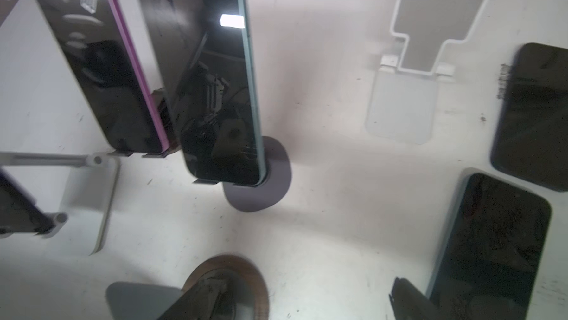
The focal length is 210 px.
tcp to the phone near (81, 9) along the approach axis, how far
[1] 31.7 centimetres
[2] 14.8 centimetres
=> [2] 14.8 centimetres
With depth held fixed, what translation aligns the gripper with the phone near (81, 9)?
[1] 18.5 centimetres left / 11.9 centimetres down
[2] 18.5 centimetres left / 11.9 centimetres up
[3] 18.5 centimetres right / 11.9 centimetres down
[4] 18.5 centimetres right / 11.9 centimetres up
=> [2] 18.5 centimetres left / 11.9 centimetres up
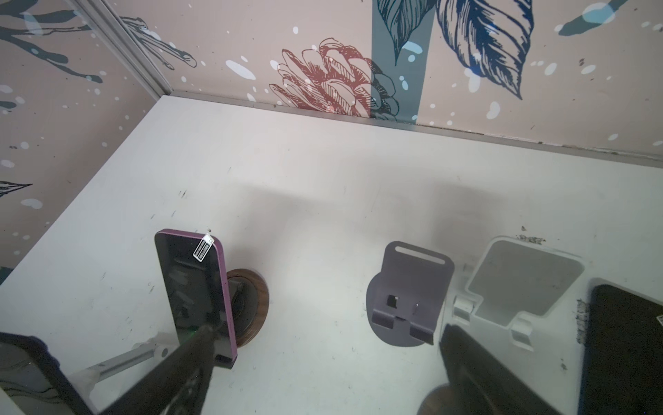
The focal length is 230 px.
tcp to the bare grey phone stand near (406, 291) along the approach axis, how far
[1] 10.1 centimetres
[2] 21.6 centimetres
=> [1] 10.1 centimetres
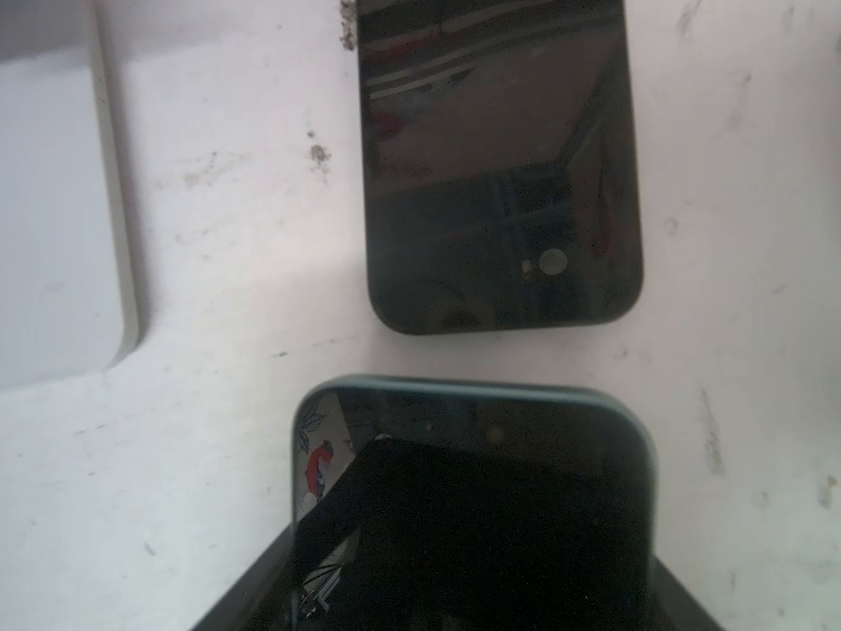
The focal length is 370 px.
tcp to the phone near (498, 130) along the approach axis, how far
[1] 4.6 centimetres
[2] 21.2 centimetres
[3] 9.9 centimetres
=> [1] 4.6 centimetres
